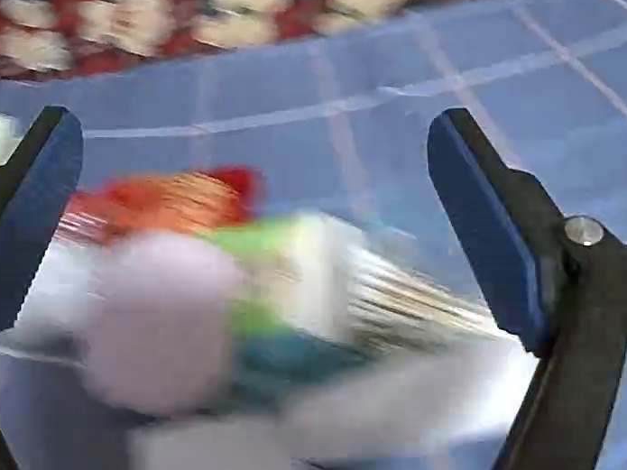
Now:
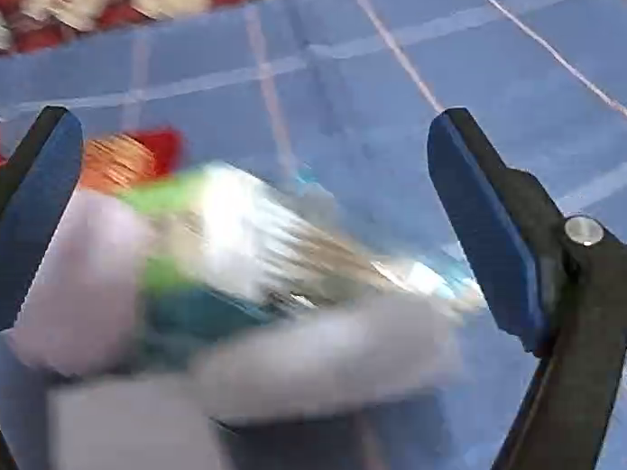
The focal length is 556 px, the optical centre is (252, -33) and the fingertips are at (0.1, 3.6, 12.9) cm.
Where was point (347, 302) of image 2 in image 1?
[429, 344]
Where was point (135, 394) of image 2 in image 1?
[222, 435]
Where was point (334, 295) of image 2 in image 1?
[417, 337]
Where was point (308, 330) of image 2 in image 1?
[401, 373]
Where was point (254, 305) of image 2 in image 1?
[348, 349]
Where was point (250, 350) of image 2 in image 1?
[336, 391]
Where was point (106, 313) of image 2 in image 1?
[191, 354]
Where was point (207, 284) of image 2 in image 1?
[301, 328]
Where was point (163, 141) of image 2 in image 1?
[238, 178]
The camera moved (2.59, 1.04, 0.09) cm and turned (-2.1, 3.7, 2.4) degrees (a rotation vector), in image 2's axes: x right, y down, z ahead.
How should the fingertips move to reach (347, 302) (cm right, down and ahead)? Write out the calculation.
Same point in image 1: (429, 344)
Lens distortion: too large to triangulate
Depth ≈ 16.5 cm
Right of the camera ≈ 3.3 cm
Down from the camera ≈ 11.6 cm
Offset = (right, down, depth) − fingertips = (3.3, 11.6, 16.5) − (0.1, 3.6, 12.9) = (3.2, 8.0, 3.6) cm
Between the fingers? no
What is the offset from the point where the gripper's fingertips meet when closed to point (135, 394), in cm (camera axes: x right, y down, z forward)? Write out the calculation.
Same point in image 1: (222, 435)
Lens distortion: too large to triangulate
Depth ≈ 13.9 cm
Right of the camera ≈ -3.8 cm
Down from the camera ≈ 14.0 cm
Offset = (right, down, depth) − fingertips = (-3.8, 14.0, 13.9) − (0.1, 3.6, 12.9) = (-3.9, 10.4, 1.0) cm
Between the fingers? no
